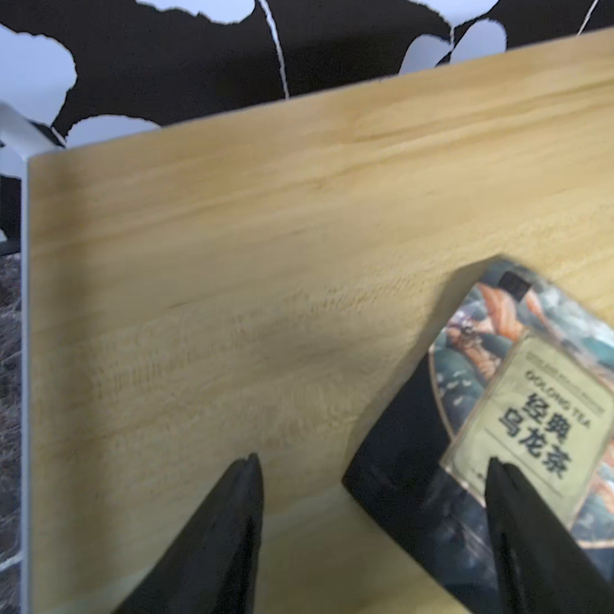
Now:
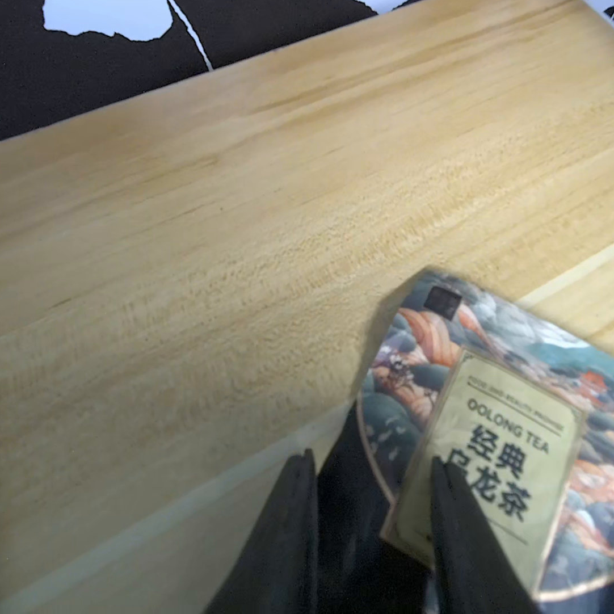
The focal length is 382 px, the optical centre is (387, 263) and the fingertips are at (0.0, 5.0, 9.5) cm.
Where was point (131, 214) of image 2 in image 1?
[243, 228]
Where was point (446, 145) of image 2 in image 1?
[539, 203]
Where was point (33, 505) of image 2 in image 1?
[148, 495]
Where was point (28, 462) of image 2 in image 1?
[145, 453]
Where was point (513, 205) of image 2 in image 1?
[599, 275]
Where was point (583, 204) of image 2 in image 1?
out of view
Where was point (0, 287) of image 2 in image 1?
[122, 281]
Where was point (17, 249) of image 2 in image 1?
[139, 246]
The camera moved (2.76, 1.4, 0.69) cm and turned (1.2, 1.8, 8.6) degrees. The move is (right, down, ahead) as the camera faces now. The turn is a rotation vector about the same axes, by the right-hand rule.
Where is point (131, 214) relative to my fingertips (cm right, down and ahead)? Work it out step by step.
Same point in image 1: (243, 228)
Lens distortion: small
Corrected for the turn = (243, 228) rotated by (-1.2, -1.8, -8.6) degrees = (226, 259)
Parallax in x = 226 - 131 = 95 px
Pixels from centre = 226 - 387 = -161 px
Depth = (focal length * move right - pixels from centre * move ahead) / parallax = (382 * 2.76 - (-161) * 0.69) / 95 = (1054.32 - (-111.09)) / 95 = 1165.41 / 95 = 12.3 cm
Right of the camera = (x - centre x) * depth / focal length = (131 - 387) * 12.3 / 382 = -8.2 cm
Down from the camera = (y - centre y) * depth / focal length = (214 - 263) * 12.3 / 382 = -1.6 cm
Offset = (right, down, depth) - fingertips = (-8.2, -1.6, 12.3) - (0.0, 5.0, 9.5) = (-8.2, -6.6, 2.8) cm
Between the fingers? no
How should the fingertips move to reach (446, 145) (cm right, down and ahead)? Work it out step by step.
Same point in image 1: (539, 203)
Lens distortion: small
Corrected for the turn = (539, 203) rotated by (-1.2, -1.8, -8.6) degrees = (515, 191)
Parallax in x = 515 - 446 = 69 px
Pixels from centre = 515 - 387 = 128 px
Depth = (focal length * move right - pixels from centre * move ahead) / parallax = (382 * 2.76 - 128 * 0.69) / 69 = (1054.32 - 88.32) / 69 = 966 / 69 = 14.0 cm
Right of the camera: about 2.2 cm
Down from the camera: about -4.0 cm
Offset = (right, down, depth) - fingertips = (2.2, -4.0, 14.0) - (0.0, 5.0, 9.5) = (2.2, -9.0, 4.5) cm
Between the fingers? no
